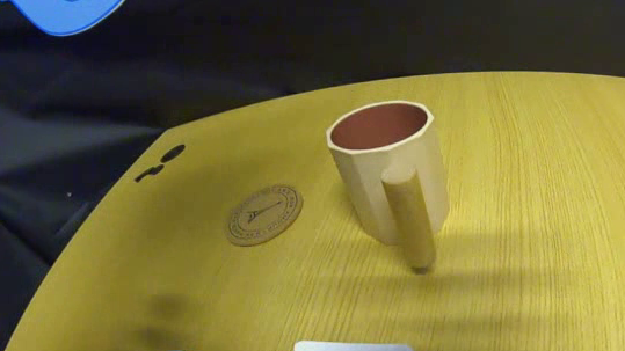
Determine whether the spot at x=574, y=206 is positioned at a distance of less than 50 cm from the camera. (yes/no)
Yes.
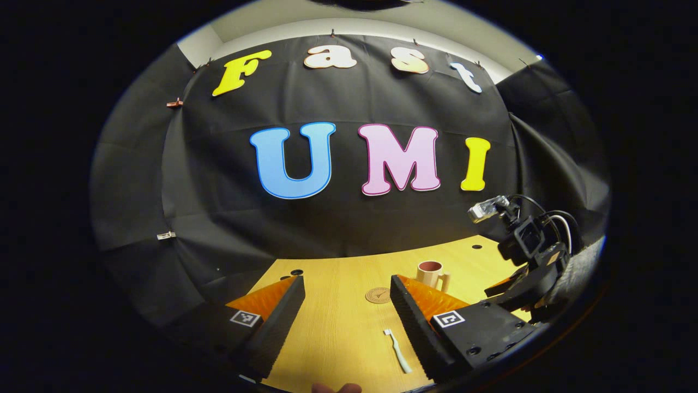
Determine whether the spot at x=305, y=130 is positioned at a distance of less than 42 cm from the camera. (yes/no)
No.
